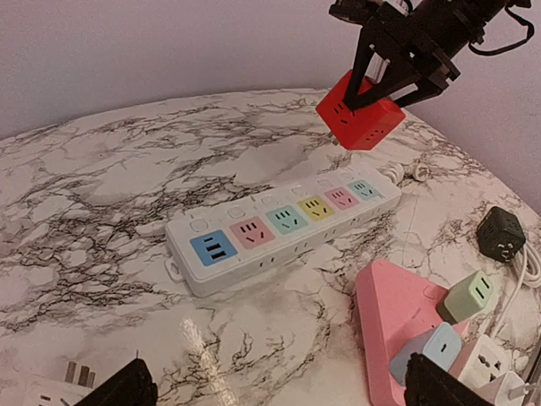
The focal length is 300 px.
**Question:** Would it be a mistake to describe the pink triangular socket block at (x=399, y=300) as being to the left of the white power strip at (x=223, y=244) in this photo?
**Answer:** yes

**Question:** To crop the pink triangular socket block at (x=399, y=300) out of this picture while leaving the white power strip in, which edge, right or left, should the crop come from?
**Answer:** right

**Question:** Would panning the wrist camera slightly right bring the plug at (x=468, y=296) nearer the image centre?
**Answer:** yes

